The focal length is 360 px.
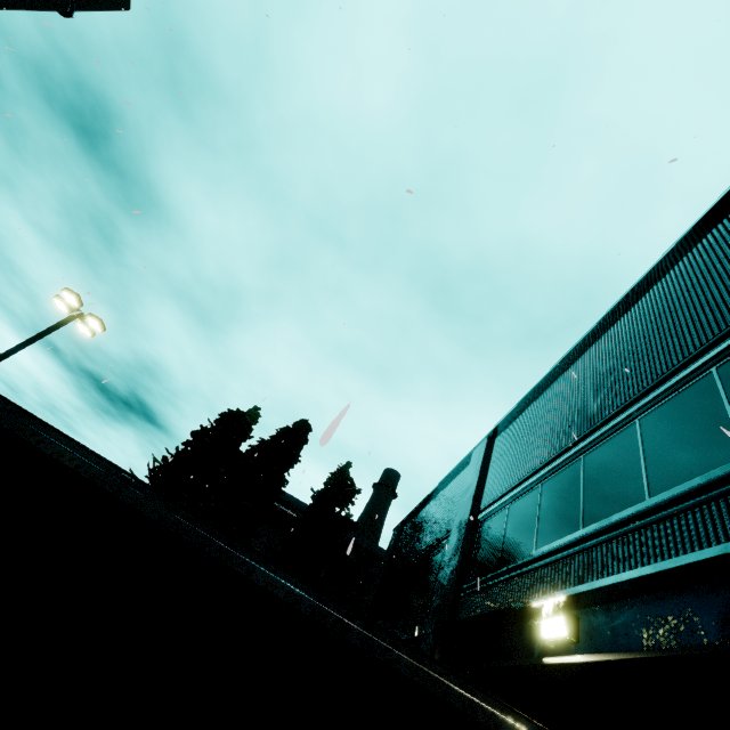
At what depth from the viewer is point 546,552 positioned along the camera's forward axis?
5484 mm

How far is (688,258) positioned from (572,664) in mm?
6022

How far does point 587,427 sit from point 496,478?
322 centimetres

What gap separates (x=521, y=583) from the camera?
570 cm

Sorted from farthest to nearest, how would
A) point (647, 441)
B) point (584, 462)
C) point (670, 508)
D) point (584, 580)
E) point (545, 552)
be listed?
point (584, 462), point (545, 552), point (647, 441), point (584, 580), point (670, 508)

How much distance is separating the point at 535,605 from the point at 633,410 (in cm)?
299

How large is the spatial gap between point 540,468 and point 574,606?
294 centimetres

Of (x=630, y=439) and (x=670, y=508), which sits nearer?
(x=670, y=508)

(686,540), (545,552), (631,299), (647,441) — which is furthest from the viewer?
(631,299)

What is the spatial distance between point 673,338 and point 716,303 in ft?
2.12

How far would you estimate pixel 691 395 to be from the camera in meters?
4.52

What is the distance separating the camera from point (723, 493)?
3391 mm

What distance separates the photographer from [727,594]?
2951mm

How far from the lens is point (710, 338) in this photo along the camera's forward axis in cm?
452

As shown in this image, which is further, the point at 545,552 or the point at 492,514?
the point at 492,514

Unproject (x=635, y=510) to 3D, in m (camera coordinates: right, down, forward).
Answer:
(3.17, 1.70, 4.27)

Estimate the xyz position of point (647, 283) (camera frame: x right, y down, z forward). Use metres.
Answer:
(4.92, -1.42, 6.37)

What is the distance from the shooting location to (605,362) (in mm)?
6664

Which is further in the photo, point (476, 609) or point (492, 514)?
point (492, 514)

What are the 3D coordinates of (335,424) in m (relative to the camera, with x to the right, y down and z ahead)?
(-0.08, 0.17, 1.04)

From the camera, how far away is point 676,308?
17.8ft

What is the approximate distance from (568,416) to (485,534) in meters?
3.28

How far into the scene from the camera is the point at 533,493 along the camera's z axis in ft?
23.1
